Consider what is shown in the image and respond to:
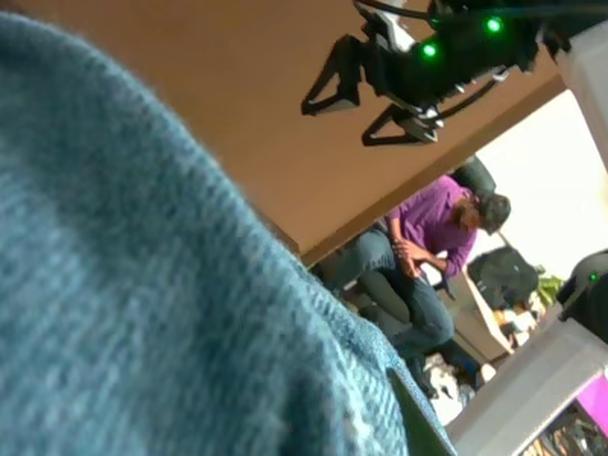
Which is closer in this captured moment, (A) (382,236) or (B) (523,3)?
(B) (523,3)

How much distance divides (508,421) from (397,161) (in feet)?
1.69

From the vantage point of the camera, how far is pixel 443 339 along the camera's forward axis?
266.7 centimetres

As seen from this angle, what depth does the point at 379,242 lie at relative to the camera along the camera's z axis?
8.417 feet

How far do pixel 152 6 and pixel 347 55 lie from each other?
0.38 m

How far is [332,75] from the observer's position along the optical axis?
0.47 metres

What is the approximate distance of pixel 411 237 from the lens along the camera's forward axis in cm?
262.3

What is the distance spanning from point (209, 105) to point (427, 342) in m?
2.23

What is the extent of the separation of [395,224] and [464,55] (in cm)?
220.5

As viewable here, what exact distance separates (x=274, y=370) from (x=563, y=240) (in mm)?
3305

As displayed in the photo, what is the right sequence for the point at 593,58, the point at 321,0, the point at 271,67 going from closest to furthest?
the point at 593,58 → the point at 321,0 → the point at 271,67

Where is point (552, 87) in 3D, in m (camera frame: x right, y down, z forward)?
(0.402, -0.227, 0.765)

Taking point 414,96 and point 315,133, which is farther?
point 315,133

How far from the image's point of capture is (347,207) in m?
0.92

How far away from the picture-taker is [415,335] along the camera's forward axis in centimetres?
268.4

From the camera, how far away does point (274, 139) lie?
82.3 cm

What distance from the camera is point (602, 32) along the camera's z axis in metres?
0.36

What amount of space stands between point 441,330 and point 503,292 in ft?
1.83

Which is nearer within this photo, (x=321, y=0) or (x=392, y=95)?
(x=392, y=95)

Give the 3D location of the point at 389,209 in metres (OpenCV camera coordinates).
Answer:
(0.159, -0.035, 0.902)

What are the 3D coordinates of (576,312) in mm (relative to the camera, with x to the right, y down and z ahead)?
(222, 69, 387)

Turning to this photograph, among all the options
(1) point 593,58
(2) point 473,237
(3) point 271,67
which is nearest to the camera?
(1) point 593,58

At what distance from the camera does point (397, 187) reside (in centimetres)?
88.7
